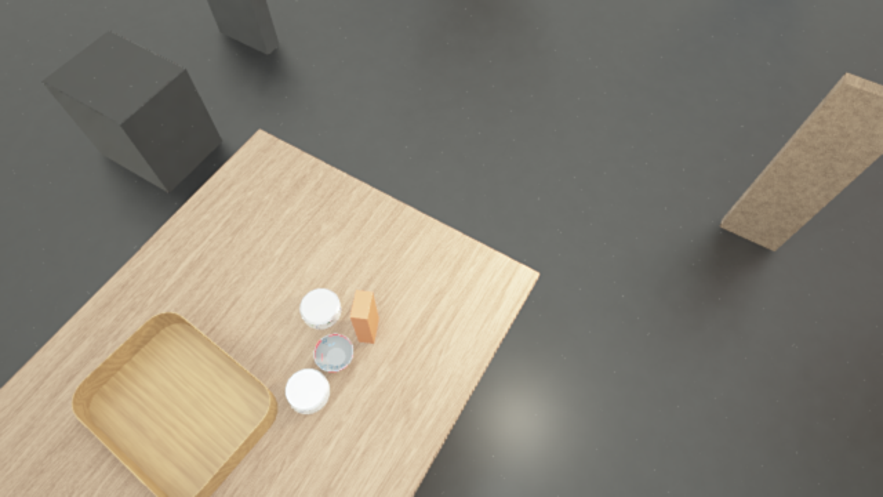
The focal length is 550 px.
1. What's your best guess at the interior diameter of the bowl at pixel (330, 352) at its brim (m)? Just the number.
0.078
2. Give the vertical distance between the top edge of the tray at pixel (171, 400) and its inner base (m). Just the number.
0.059
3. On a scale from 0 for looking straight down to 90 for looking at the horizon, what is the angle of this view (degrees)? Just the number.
29
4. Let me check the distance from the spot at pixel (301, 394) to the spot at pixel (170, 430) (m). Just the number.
0.266
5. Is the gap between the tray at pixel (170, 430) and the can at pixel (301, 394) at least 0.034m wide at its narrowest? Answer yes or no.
no
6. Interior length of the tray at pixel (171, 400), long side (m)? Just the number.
0.330
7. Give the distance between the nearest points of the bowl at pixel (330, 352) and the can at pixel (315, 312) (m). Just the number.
0.028
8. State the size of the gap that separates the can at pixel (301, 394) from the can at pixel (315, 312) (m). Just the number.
0.094
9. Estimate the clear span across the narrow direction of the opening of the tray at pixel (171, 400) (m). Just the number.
0.251
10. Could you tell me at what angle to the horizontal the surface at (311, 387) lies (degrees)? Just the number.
0
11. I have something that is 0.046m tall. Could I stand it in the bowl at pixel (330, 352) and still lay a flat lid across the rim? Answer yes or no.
no
